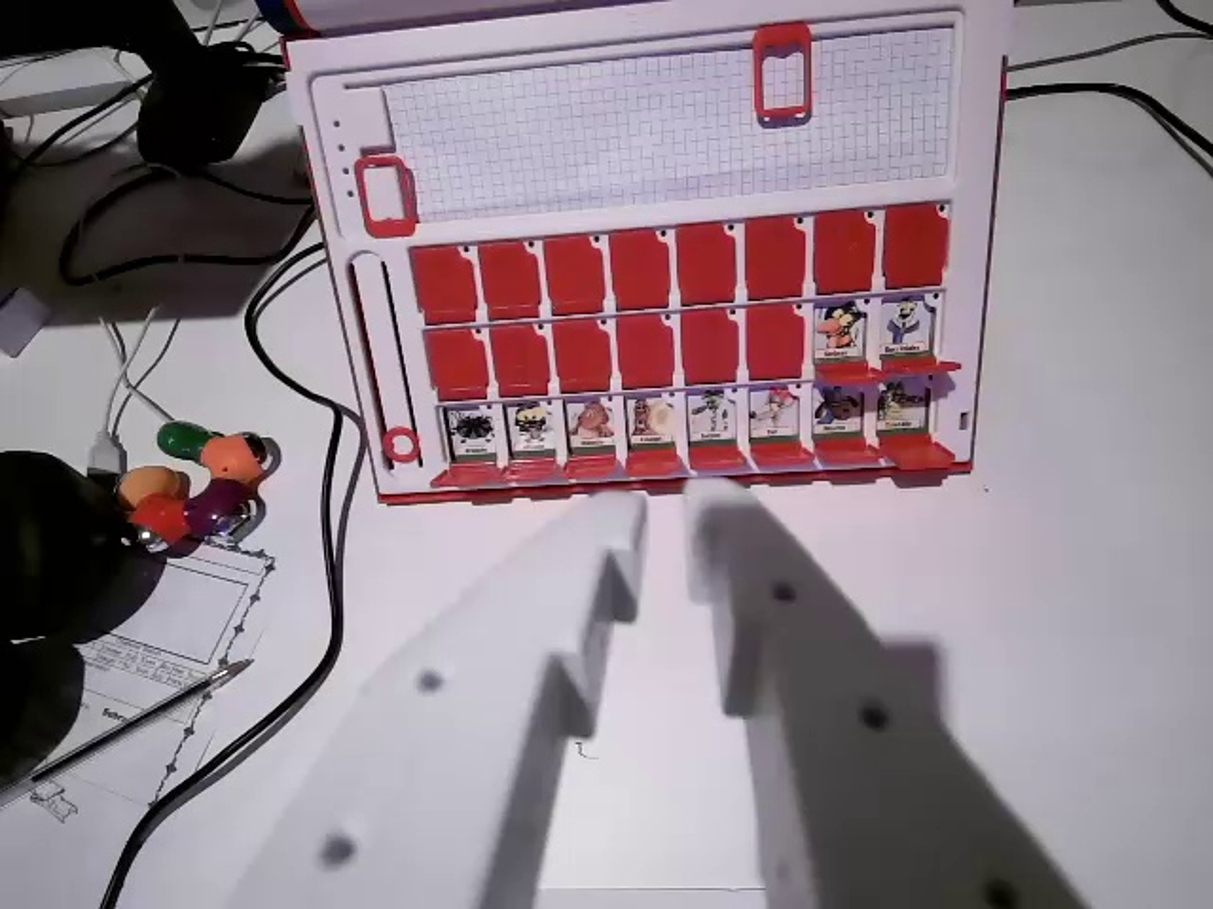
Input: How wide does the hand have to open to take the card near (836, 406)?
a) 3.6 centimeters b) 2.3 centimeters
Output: b)
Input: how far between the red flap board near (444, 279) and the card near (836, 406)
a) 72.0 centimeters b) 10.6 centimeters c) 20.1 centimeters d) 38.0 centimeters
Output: c)
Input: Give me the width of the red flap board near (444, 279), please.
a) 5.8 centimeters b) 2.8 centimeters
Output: b)
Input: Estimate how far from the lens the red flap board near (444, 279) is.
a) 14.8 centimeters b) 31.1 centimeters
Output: b)
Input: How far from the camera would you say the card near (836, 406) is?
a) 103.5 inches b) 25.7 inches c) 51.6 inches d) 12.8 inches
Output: d)
